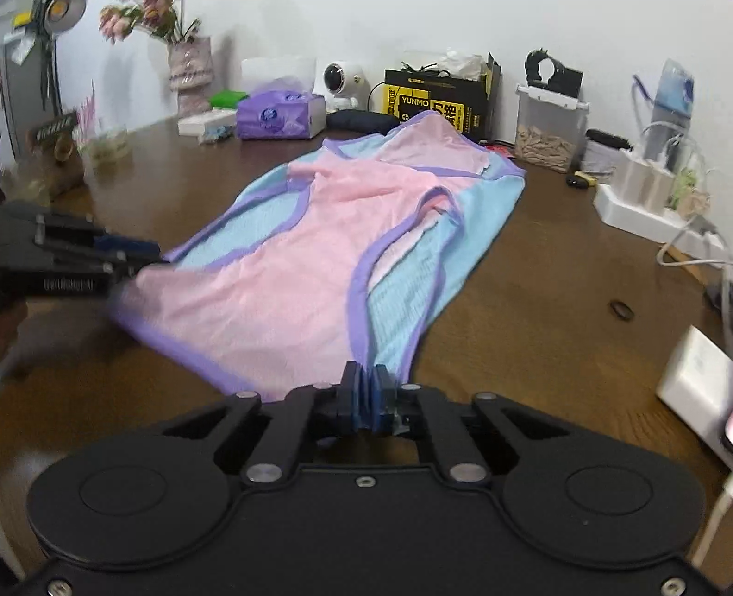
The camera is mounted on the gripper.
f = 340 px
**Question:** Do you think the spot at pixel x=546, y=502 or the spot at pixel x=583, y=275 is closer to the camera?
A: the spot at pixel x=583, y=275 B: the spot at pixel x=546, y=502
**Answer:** B

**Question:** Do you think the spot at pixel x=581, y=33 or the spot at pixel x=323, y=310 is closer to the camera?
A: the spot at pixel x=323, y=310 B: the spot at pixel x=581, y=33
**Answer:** A

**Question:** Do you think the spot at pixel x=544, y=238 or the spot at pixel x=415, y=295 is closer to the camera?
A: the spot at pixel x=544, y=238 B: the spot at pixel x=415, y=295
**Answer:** B

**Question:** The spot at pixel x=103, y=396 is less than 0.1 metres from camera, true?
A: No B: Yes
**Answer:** A

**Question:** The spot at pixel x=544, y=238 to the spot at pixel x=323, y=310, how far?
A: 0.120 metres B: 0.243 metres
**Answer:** B

